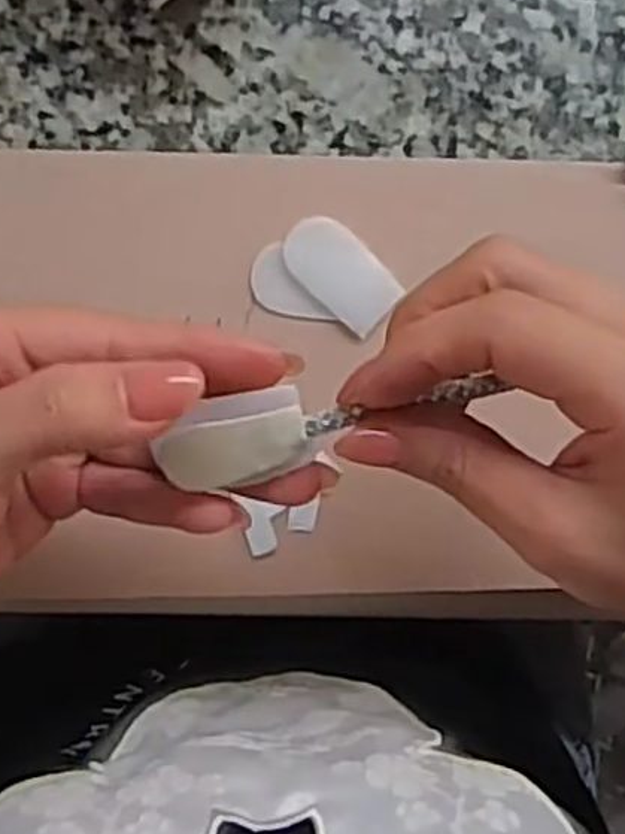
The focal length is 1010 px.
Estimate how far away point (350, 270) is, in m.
0.358
